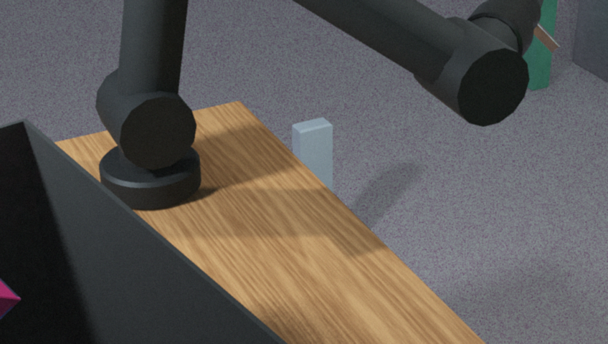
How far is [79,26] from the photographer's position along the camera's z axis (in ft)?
11.49

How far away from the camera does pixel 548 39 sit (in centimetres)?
132.1

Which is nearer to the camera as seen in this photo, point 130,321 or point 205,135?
point 130,321

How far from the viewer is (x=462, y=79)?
1122 millimetres

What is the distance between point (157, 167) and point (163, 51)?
0.13 m

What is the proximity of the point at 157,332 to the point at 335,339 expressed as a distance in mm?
239

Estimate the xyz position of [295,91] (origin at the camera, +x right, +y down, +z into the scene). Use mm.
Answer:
(-23, -222, 3081)

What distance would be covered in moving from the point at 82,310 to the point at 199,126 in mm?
473

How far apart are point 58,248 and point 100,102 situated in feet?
1.00

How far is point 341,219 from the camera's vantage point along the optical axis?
1.22 metres

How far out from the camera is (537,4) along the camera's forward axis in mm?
1295

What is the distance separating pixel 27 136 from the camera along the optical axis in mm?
954

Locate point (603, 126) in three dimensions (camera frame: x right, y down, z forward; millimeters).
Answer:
(770, -117, 2878)

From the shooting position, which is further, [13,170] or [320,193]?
[320,193]

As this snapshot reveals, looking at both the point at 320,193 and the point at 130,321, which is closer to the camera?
the point at 130,321

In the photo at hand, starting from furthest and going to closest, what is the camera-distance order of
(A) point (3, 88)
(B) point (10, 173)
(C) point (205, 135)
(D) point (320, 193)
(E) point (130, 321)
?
1. (A) point (3, 88)
2. (C) point (205, 135)
3. (D) point (320, 193)
4. (B) point (10, 173)
5. (E) point (130, 321)

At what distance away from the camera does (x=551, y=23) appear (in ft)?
9.77

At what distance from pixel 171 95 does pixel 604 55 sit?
213.1 cm

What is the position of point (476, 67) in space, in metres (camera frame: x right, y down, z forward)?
(0.173, -0.105, 1.123)

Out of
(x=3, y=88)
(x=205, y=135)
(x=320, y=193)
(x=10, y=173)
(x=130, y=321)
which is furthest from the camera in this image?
(x=3, y=88)

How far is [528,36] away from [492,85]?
0.13 meters

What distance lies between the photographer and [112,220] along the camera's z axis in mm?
852

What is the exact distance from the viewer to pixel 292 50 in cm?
332.2
